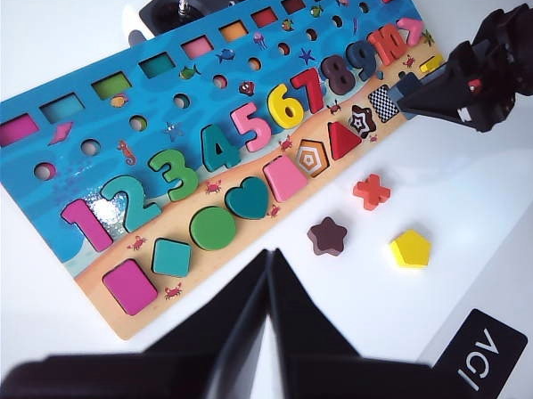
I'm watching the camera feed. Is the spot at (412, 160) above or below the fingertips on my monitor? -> Above
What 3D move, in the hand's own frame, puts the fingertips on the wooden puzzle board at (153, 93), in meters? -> Left by 0.110 metres, then up by 0.009 metres, then forward by 0.197 metres
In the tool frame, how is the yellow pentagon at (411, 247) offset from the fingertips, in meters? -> Right by 0.106 metres, then down by 0.129 metres, then forward by 0.199 metres
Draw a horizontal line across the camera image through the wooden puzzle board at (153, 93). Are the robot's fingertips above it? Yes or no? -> No
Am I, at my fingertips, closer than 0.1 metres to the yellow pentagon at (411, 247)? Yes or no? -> No
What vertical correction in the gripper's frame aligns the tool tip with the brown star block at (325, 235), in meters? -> Down by 0.109 metres
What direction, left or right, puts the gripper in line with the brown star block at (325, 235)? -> Right
